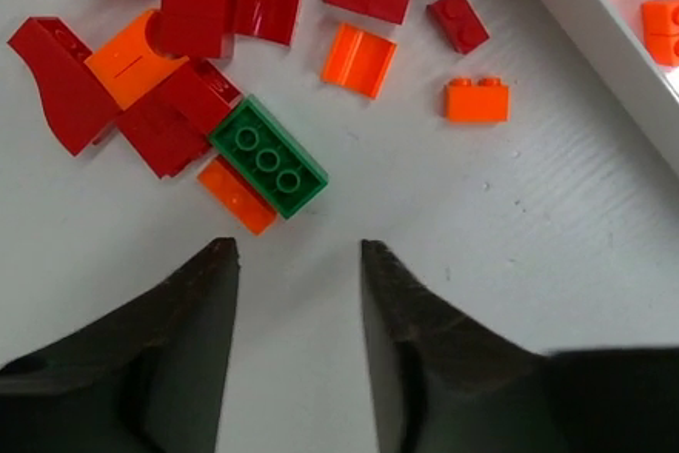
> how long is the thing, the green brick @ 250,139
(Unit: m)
0.031 m.
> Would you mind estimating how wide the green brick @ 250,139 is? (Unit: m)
0.017 m.
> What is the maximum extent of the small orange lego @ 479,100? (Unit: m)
0.016 m.
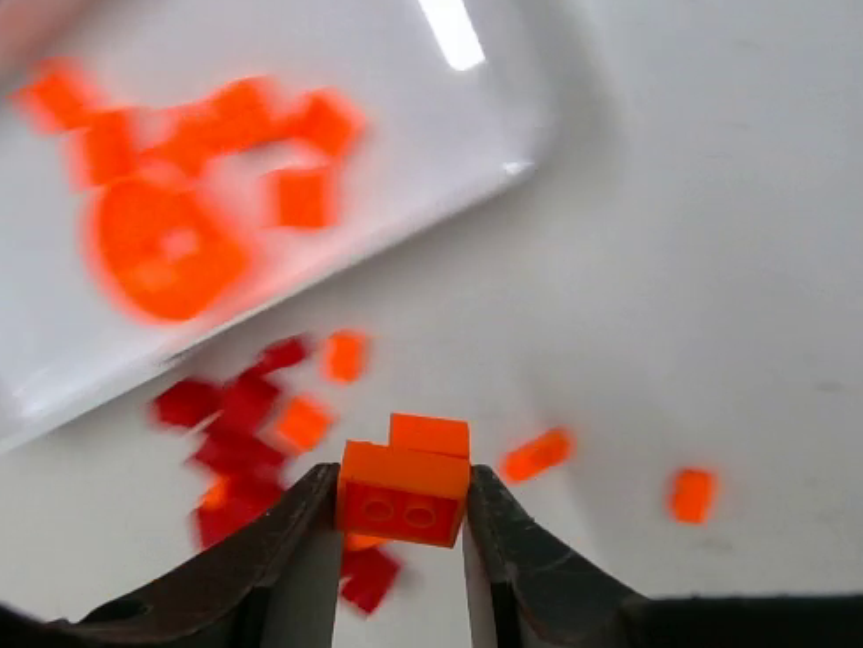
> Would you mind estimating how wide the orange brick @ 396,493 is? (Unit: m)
0.022 m.
